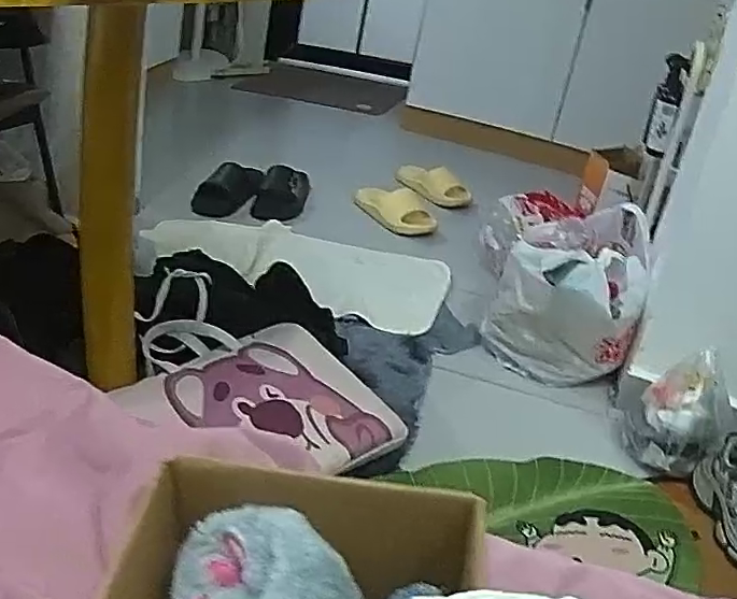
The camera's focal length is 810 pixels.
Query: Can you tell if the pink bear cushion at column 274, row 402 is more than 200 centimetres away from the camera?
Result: no
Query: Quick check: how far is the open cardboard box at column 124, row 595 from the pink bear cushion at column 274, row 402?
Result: 79.6 centimetres
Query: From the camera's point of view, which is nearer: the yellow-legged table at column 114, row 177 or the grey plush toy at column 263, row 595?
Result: the grey plush toy
